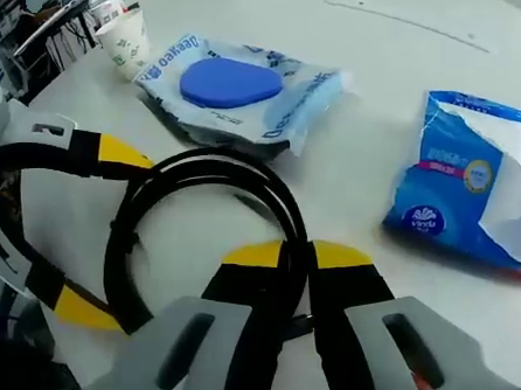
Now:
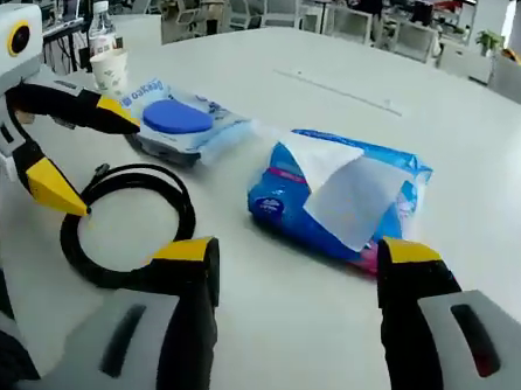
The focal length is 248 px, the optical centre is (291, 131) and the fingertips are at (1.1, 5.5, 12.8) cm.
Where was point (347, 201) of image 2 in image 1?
out of view
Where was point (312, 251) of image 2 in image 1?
[462, 261]
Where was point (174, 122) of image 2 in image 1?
[226, 90]
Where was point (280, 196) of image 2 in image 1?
[436, 202]
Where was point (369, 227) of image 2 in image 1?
out of view
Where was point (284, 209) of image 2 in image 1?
[445, 223]
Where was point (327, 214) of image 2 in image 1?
[501, 223]
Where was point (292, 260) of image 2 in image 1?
[439, 277]
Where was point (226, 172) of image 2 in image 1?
[324, 156]
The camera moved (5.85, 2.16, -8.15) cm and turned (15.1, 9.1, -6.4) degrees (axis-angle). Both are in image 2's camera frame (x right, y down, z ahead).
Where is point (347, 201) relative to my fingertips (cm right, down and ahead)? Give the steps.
Match in image 1: out of view, so can't triangulate
Depth by eye ≈ 16.2 cm
Right of the camera ≈ 3.8 cm
Down from the camera ≈ 4.8 cm
Offset = (right, down, depth) - fingertips = (3.8, 4.8, 16.2) - (1.1, 5.5, 12.8) = (2.7, -0.7, 3.4) cm
Is that point where the fingertips would close? no
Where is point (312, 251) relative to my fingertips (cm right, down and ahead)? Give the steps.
Match in image 1: (462, 261)
Lens distortion: too large to triangulate
Depth by eye ≈ 17.7 cm
Right of the camera ≈ 1.6 cm
Down from the camera ≈ 9.4 cm
Offset = (right, down, depth) - fingertips = (1.6, 9.4, 17.7) - (1.1, 5.5, 12.8) = (0.5, 3.9, 4.9) cm
Is that point where the fingertips would close? no
